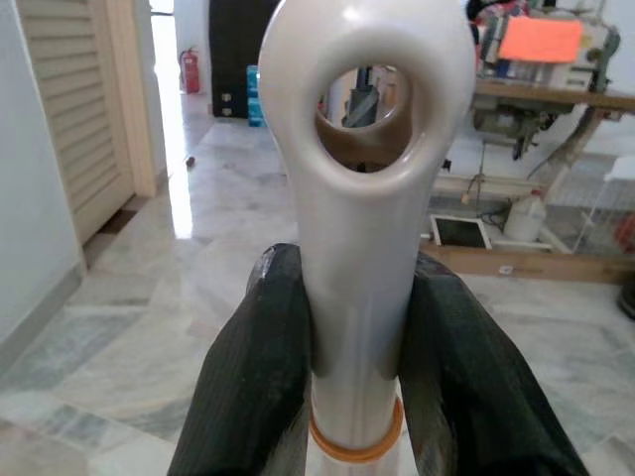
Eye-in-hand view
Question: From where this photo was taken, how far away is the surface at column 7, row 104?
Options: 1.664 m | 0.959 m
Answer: 0.959 m

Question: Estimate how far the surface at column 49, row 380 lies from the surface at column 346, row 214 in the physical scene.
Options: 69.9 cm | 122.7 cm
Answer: 122.7 cm

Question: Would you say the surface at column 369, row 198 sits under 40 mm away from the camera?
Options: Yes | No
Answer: No

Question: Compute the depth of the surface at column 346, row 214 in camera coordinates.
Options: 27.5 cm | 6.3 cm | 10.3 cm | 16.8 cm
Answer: 6.3 cm

